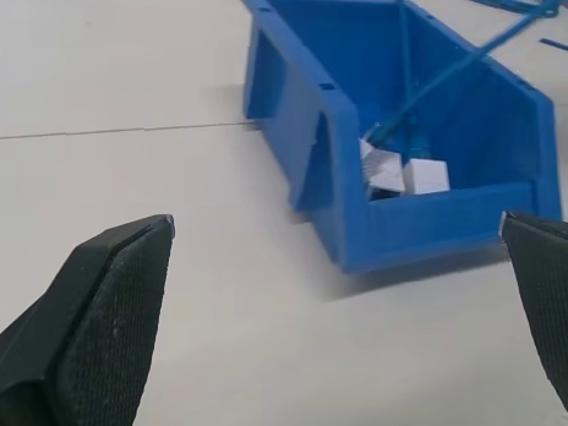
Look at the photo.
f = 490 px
Question: Estimate how far from the lens the surface at (507, 127) is. (Unit: cm) Digits only.
Answer: 23.7

Question: dist the surface at (72, 327) to the surface at (400, 123), in cm? Digits only.
Answer: 25.1

Question: Quick one: depth of the surface at (72, 327), in cm? Digits only.
Answer: 6.5

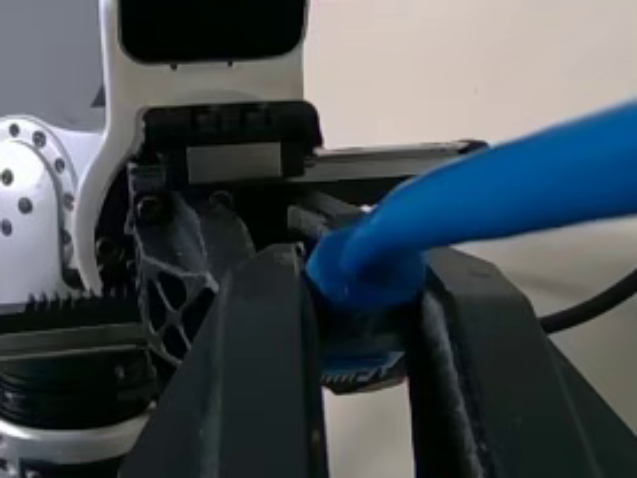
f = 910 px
Question: Estimate how far from the lens the surface at (313, 203) is. (Unit: cm) Digits only.
Answer: 17.6

Question: dist the surface at (548, 394) to the surface at (403, 270), in cm? Digits only.
Answer: 1.6

Question: Quick one: depth of the surface at (511, 315), in cm? Digits only.
Answer: 7.9

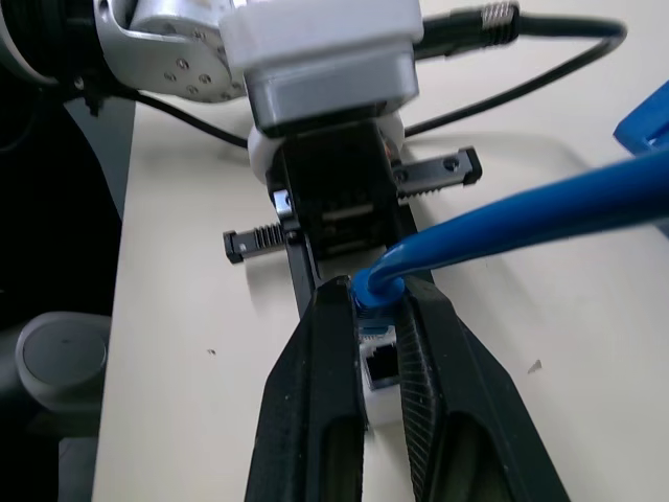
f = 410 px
Question: Estimate how far from the lens the surface at (252, 276) is. (Unit: cm) Digits only.
Answer: 19.0

Question: dist the surface at (350, 283) to the surface at (559, 268), in cm? Digits only.
Answer: 13.3

Question: Quick one: depth of the surface at (509, 267), in cm? Digits only.
Answer: 18.1

